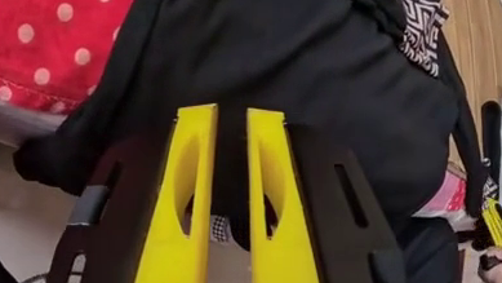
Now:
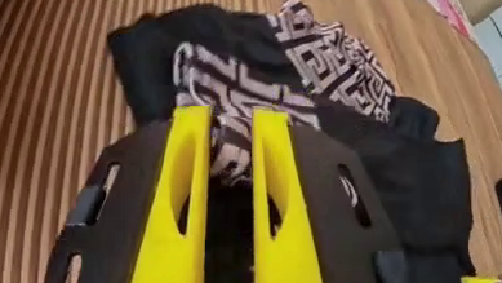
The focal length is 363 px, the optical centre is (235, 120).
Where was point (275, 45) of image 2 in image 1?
out of view
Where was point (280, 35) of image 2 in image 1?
out of view
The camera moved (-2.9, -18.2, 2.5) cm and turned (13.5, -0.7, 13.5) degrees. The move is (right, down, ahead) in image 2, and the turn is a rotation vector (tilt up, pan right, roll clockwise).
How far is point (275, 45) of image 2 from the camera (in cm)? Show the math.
In image 1: out of view, so can't triangulate
Depth ≈ 38.7 cm
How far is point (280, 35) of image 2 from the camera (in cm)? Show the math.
In image 1: out of view, so can't triangulate
Depth ≈ 40.5 cm
